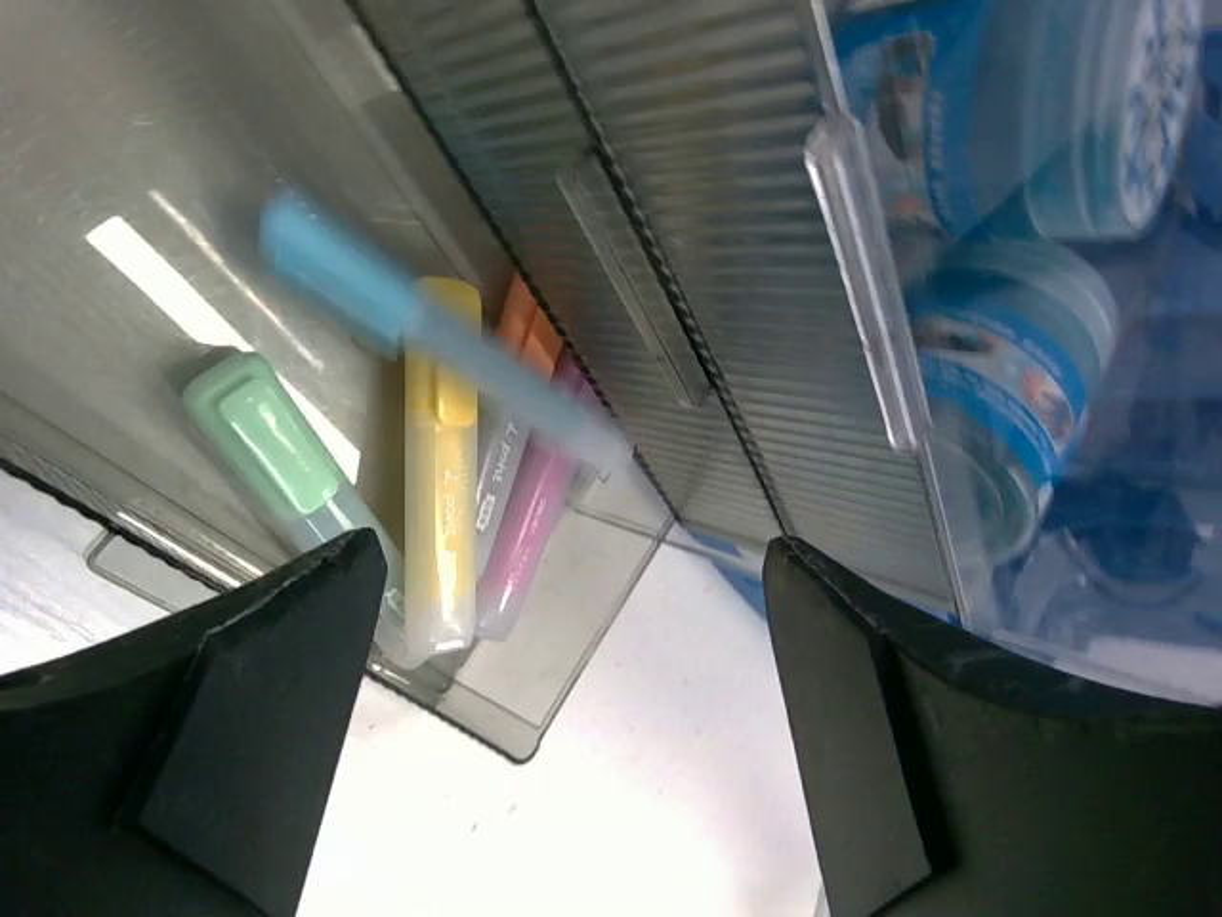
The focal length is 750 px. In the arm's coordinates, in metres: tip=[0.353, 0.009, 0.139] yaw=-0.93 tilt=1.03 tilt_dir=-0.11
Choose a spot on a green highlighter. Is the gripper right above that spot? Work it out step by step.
Green highlighter: pixel (268, 444)
Spot straight below the gripper: (326, 479)
Error right in the picture ≈ -0.016 m
Error up in the picture ≈ 0.012 m
Picture right, in the arm's axes = (cos(yaw), sin(yaw)) = (cos(-0.93), sin(-0.93)) = (0.598, -0.802)
Picture up, in the arm's axes = (-sin(yaw), cos(yaw)) = (0.802, 0.598)
Move = error right × picture right + error up × picture up = -0.016 × (0.598, -0.802) + 0.012 × (0.802, 0.598) = (0.000, 0.020) m
Target = tip + move = (0.353, 0.009) + (0.000, 0.020) = (0.353, 0.029) m
Length of the move = √(0.000² + 0.020²) = 0.02000 m
Lined up (within 0.02 m)? 0.02000 ≥ 0.02, so no
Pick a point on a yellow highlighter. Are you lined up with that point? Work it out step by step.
Yellow highlighter: pixel (445, 478)
Spot straight below the gripper: (326, 479)
Error right in the picture ≈ 0.036 m
Error up in the picture ≈ -0.004 m
Picture right, in the arm's axes = (cos(yaw), sin(yaw)) = (cos(-0.93), sin(-0.93)) = (0.598, -0.802)
Picture up, in the arm's axes = (-sin(yaw), cos(yaw)) = (0.802, 0.598)
Move = error right × picture right + error up × picture up = 0.036 × (0.598, -0.802) + (-0.004) × (0.802, 0.598) = (0.018, -0.031) m
Target = tip + move = (0.353, 0.009) + (0.018, -0.031) = (0.371, -0.022) m
Length of the move = √(0.018² + (-0.031)²) = 0.036 m
Lined up (within 0.02 m)? 0.036 ≥ 0.02, so no
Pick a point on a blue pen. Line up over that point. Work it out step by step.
Blue pen: pixel (411, 325)
Spot straight below the gripper: (326, 479)
Error right in the picture ≈ 0.022 m
Error up in the picture ≈ 0.042 m
Picture right, in the arm's axes = (cos(yaw), sin(yaw)) = (cos(-0.93), sin(-0.93)) = (0.598, -0.802)
Picture up, in the arm's axes = (-sin(yaw), cos(yaw)) = (0.802, 0.598)
Move = error right × picture right + error up × picture up = 0.022 × (0.598, -0.802) + 0.042 × (0.802, 0.598) = (0.047, 0.007) m
Target = tip + move = (0.353, 0.009) + (0.047, 0.007) = (0.400, 0.016) m
Length of the move = √(0.047² + 0.007²) = 0.048 m
Already lined up (within 0.02 m)? 0.048 ≥ 0.02, so no
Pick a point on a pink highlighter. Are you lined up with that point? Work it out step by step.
Pink highlighter: pixel (520, 553)
Spot straight below the gripper: (326, 479)
Error right in the picture ≈ 0.075 m
Error up in the picture ≈ -0.041 m
Picture right, in the arm's axes = (cos(yaw), sin(yaw)) = (cos(-0.93), sin(-0.93)) = (0.598, -0.802)
Picture up, in the arm's axes = (-sin(yaw), cos(yaw)) = (0.802, 0.598)
Move = error right × picture right + error up × picture up = 0.075 × (0.598, -0.802) + (-0.041) × (0.802, 0.598) = (0.012, -0.085) m
Target = tip + move = (0.353, 0.009) + (0.012, -0.085) = (0.365, -0.076) m
Length of the move = √(0.012² + (-0.085)²) = 0.086 m
Lined up (within 0.02 m)? 0.086 ≥ 0.02, so no
